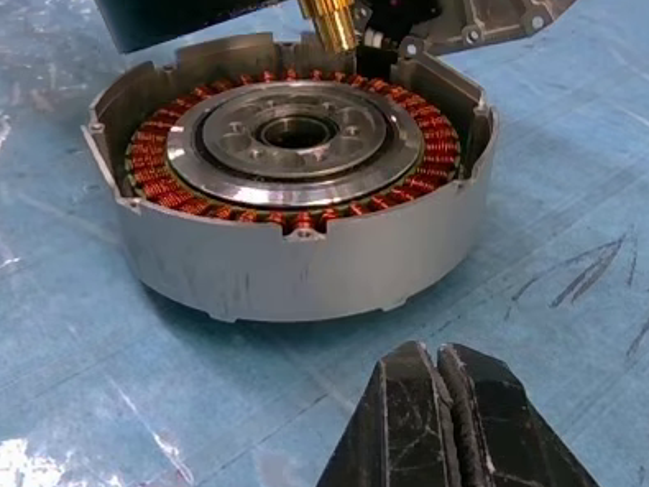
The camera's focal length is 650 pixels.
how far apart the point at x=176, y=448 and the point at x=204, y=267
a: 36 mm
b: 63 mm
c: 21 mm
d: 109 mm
a
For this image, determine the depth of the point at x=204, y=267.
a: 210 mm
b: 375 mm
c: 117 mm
c
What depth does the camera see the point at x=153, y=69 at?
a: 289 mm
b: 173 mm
b
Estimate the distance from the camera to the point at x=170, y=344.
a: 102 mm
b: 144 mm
b
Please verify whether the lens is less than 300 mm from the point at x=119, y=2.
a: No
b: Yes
b
